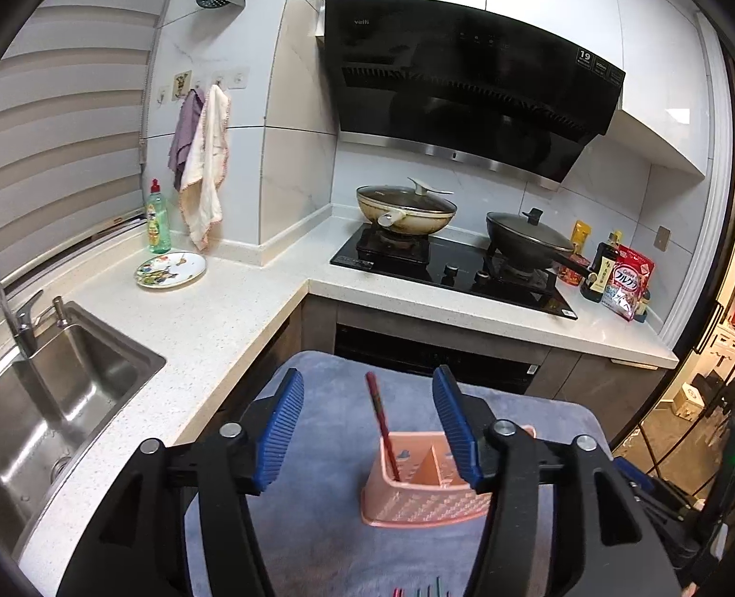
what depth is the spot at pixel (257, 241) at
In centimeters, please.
approximately 69.9 centimeters
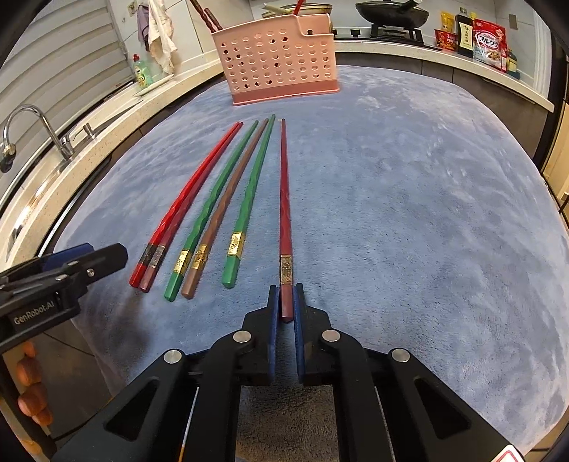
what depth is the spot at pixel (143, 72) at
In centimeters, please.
approximately 71.1 centimeters
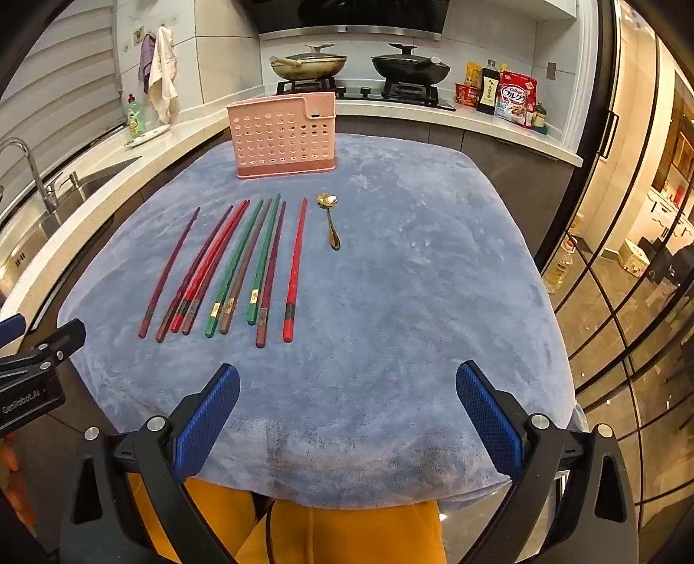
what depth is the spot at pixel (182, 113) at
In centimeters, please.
approximately 72.3 centimeters
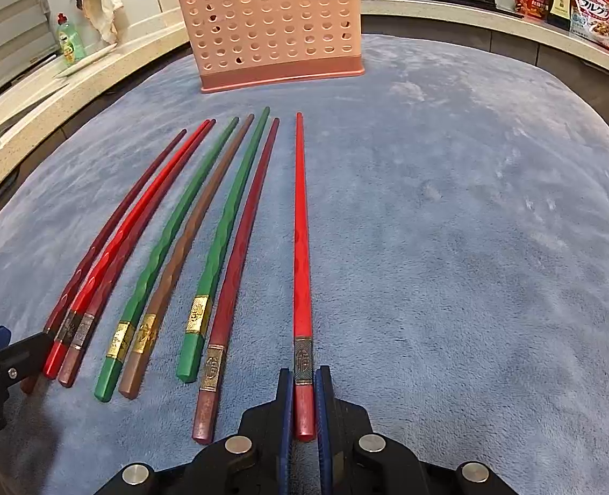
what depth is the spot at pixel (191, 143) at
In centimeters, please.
approximately 25.4 centimeters
